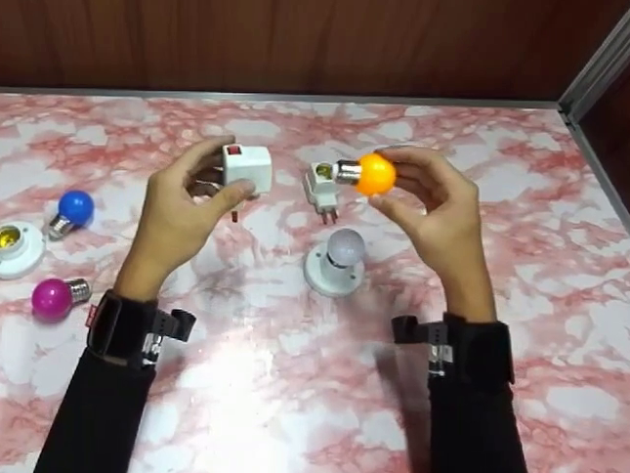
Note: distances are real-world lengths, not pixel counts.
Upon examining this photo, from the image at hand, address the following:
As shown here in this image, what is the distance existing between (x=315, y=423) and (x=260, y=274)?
183 millimetres

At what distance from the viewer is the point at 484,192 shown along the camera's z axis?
79.9 centimetres

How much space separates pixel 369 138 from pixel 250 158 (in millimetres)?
371

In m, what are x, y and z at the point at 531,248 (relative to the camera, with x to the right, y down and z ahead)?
(0.293, 0.014, 0.759)

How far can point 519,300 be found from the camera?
70.9cm

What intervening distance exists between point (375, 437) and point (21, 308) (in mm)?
420

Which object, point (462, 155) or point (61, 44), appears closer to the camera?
point (61, 44)

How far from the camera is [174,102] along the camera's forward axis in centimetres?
78.0

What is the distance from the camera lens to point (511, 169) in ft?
2.737

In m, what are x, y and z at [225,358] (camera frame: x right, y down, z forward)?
(-0.101, 0.137, 0.583)

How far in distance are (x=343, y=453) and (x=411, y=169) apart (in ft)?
0.993

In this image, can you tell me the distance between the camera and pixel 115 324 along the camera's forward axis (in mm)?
422

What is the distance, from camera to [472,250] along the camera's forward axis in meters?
0.502

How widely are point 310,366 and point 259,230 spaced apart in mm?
187

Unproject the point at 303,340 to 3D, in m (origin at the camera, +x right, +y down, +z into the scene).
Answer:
(-0.015, 0.120, 0.617)

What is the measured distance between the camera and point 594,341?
0.700 metres

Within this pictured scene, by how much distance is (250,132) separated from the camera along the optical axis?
0.768m

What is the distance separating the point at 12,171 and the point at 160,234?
35.8 centimetres

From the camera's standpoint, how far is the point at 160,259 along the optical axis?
0.442 meters

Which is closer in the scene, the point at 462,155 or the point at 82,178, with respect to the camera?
the point at 82,178
